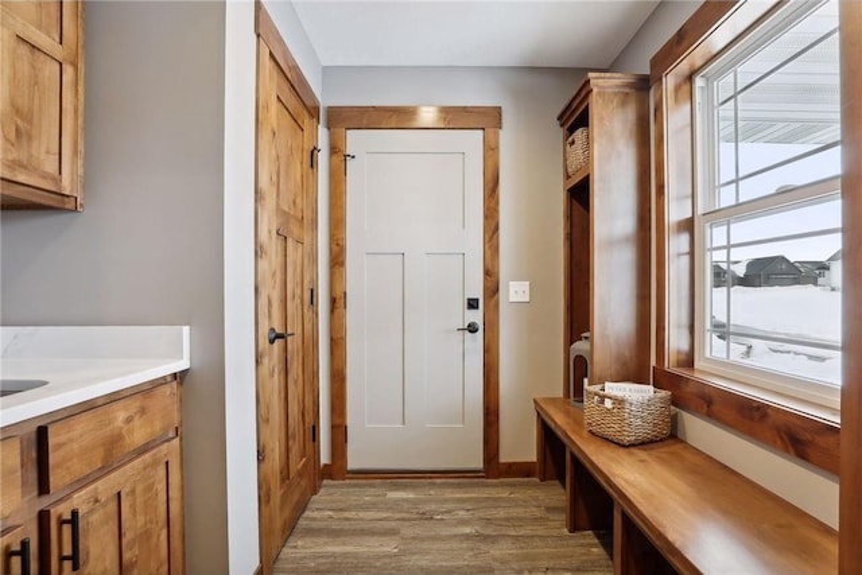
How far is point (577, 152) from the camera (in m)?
2.307
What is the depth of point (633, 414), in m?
1.728
